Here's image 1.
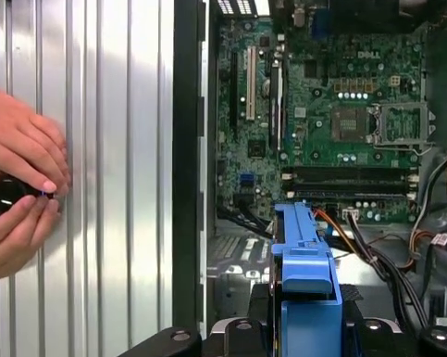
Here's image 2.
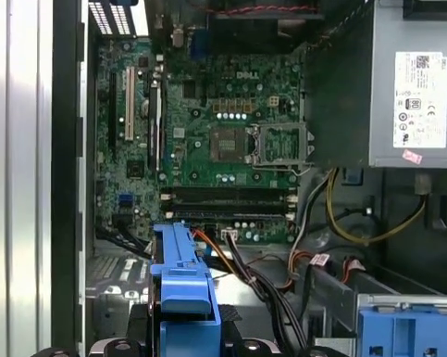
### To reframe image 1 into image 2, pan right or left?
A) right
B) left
A

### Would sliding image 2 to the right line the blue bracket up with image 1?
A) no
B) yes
B

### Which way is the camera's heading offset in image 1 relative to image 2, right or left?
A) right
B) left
B

